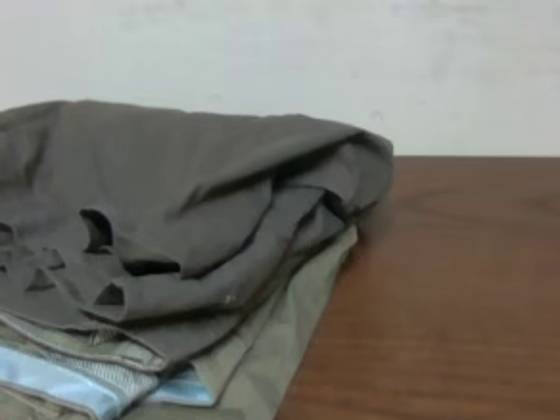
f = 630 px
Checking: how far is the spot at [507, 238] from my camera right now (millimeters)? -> About 471 mm.
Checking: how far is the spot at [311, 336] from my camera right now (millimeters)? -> About 376 mm.
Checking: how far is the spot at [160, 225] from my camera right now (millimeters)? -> About 306 mm.
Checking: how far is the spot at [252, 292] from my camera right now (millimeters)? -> About 329 mm.
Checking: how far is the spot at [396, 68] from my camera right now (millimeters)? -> About 578 mm.
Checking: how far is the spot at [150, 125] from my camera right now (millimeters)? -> About 485 mm.
